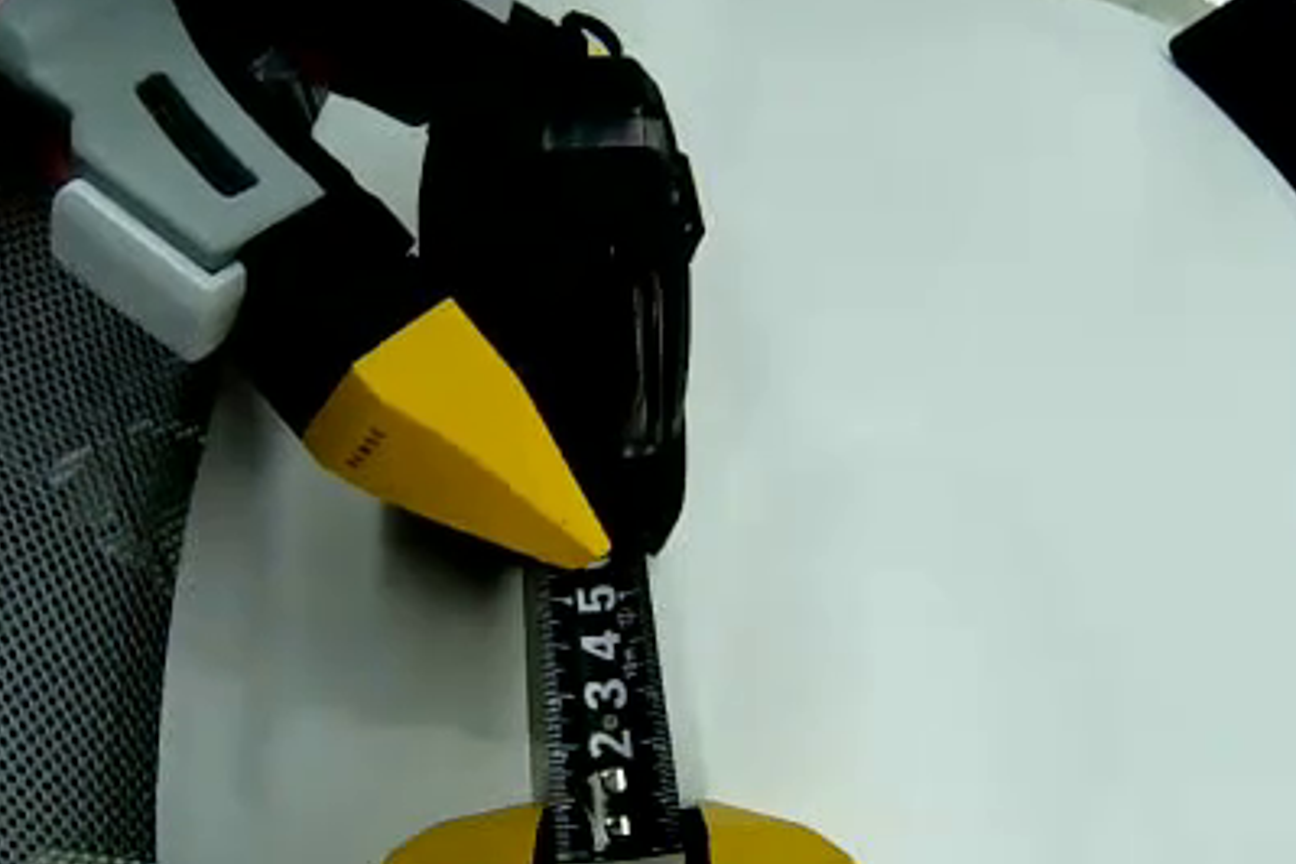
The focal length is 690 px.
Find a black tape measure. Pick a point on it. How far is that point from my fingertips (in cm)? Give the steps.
Where the fingertips would meet: at (642, 773), depth ~ 12.5 cm
Black tape measure: at (602, 729), depth ~ 11.2 cm
Forward = object depth - fingertip depth = 11.2 - 12.5 = -1.3 cm
Right of the fingertips ~ -0.7 cm
Down from the fingertips ~ -1.5 cm
Distance = sqrt(forward**2 + right**2 + down**2) = sqrt((-1.3)**2 + (-0.7)**2 + (-1.5)**2) = 2.1 cm
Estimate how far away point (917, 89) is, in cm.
25.0
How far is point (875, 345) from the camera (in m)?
0.177
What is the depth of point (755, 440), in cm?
16.3
